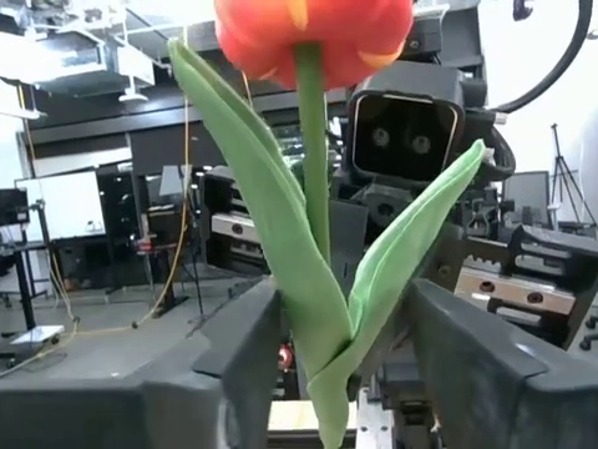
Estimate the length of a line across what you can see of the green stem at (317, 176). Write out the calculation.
Physical size ≈ 4.9 cm
Edges: (307, 44), (324, 258)
Size in the image = √((324 − 307)² + (258 − 44)²) = 215 px
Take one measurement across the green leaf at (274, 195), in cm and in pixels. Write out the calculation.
Physical size ≈ 1.2 cm
Edges: (248, 207), (297, 185)
Size in the image = √((297 − 248)² + (207 − 185)²) = 54 px
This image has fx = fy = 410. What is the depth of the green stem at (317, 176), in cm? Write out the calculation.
Depth = focal length × physical size ÷ size in the image = 410 × 4.9 ÷ 215 = 9.3 cm
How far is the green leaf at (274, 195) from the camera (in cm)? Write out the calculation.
Depth = focal length × physical size ÷ size in the image = 410 × 1.2 ÷ 54 = 9.1 cm
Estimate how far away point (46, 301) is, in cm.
478.5
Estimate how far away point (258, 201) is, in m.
0.09
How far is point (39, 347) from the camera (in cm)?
348.7
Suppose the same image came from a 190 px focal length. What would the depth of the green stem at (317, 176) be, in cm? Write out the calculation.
Depth = focal length × physical size ÷ size in the image = 190 × 4.9 ÷ 215 = 4.3 cm
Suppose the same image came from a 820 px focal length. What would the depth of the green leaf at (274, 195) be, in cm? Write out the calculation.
Depth = focal length × physical size ÷ size in the image = 820 × 1.2 ÷ 54 = 18.2 cm
